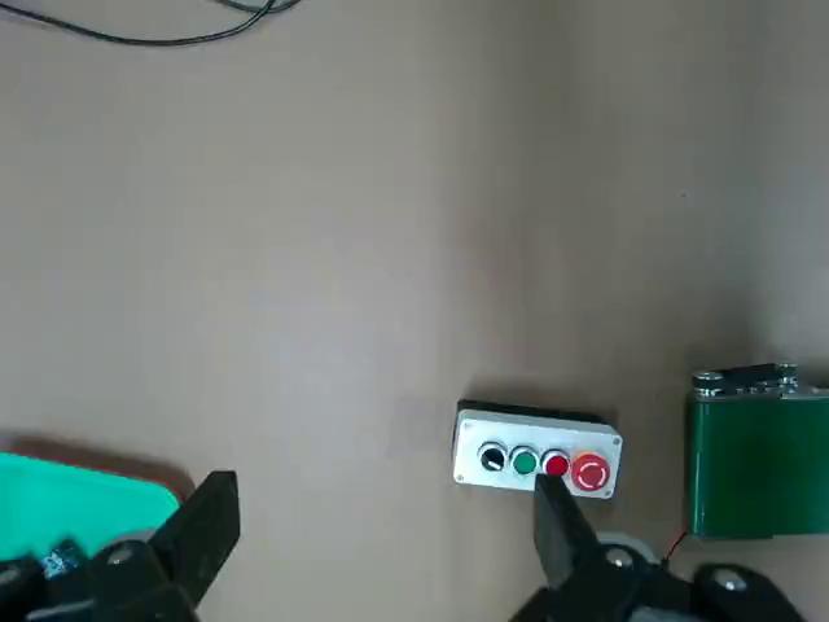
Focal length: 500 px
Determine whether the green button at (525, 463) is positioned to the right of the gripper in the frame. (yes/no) Yes.
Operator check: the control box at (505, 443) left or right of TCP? For the control box at (505, 443), it's right.
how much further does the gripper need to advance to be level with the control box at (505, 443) 14.0 inches forward.
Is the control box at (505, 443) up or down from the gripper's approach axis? In the end effector's frame, the vertical direction toward the control box at (505, 443) is down.
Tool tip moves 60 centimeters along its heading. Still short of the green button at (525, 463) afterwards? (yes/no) No.
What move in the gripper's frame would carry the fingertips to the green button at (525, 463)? Move the gripper 4.5 inches right, 5.6 inches down and 13.6 inches forward.
